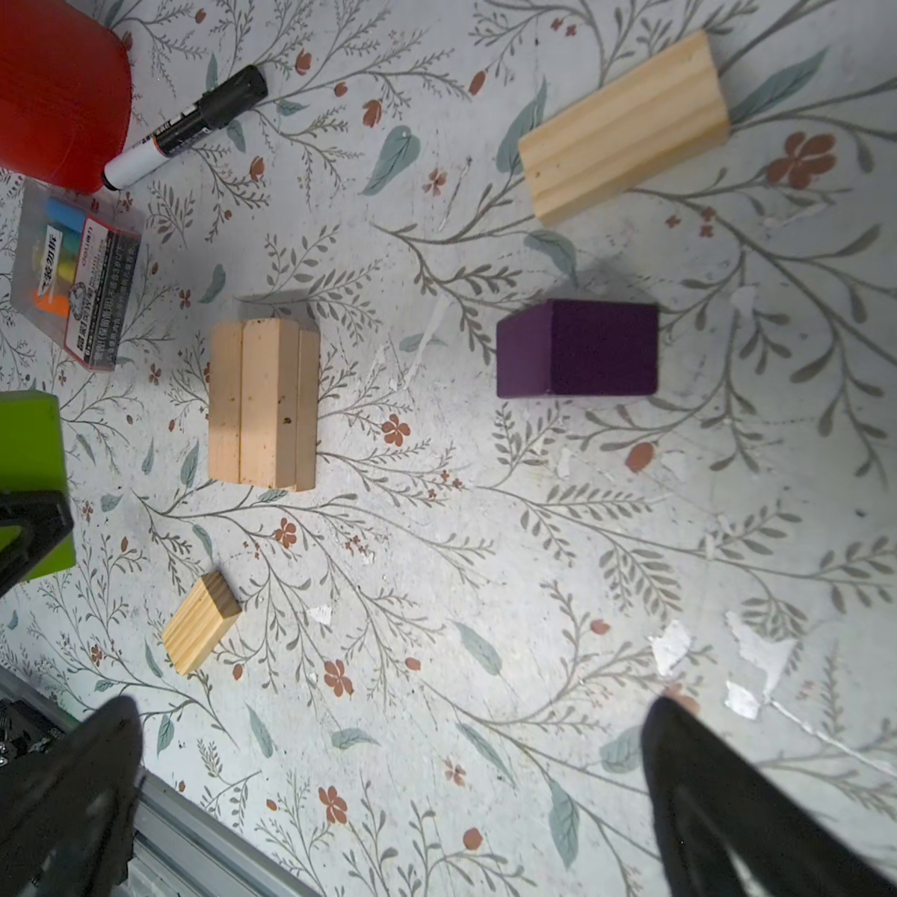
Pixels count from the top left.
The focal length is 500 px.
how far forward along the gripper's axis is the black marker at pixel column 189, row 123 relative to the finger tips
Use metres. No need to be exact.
0.27m
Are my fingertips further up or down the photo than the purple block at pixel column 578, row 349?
down
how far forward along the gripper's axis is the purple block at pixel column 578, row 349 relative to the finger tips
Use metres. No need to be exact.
0.10m
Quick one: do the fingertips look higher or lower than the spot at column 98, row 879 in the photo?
higher
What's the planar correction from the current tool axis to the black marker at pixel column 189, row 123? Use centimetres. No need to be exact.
left 11cm and up 11cm
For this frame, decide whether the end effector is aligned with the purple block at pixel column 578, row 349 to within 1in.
no
